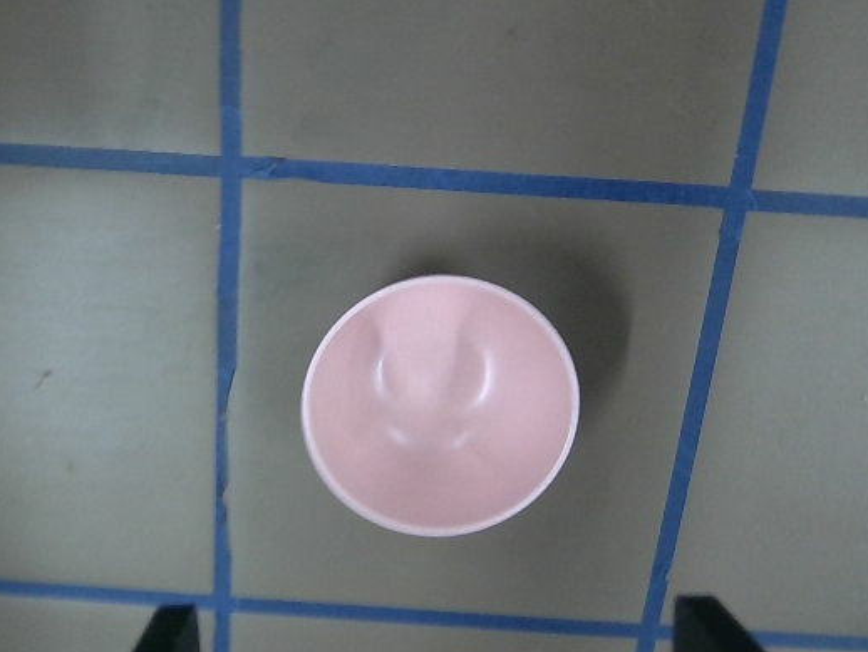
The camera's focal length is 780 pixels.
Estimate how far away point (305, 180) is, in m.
0.363
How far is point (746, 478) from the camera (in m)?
0.402
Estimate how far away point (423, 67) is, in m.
0.346
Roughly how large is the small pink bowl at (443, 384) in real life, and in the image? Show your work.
True size: about 11.9 cm
Opposite edges: (302, 405), (577, 405)
Apparent size = 577 - 302 = 275 px
